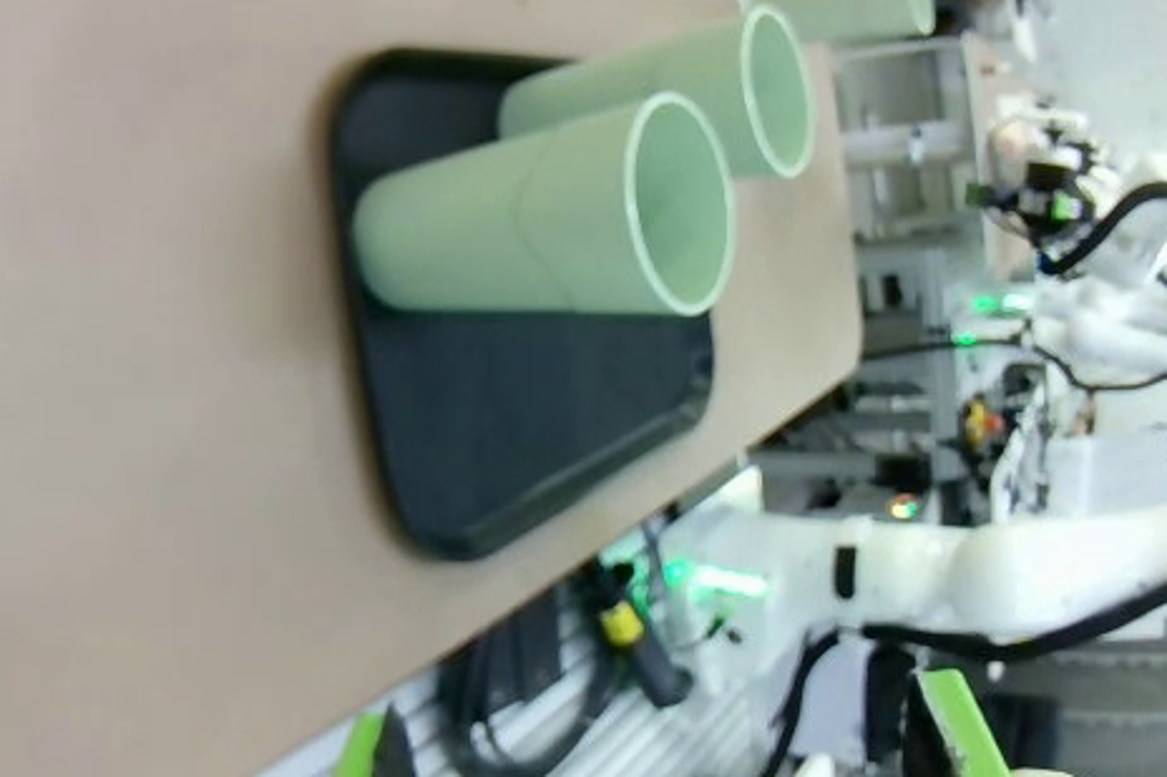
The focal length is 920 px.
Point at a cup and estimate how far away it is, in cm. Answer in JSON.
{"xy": [589, 214], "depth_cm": 32.8}
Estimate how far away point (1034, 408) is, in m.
2.195
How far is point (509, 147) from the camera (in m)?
0.370
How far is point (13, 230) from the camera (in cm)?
27.9
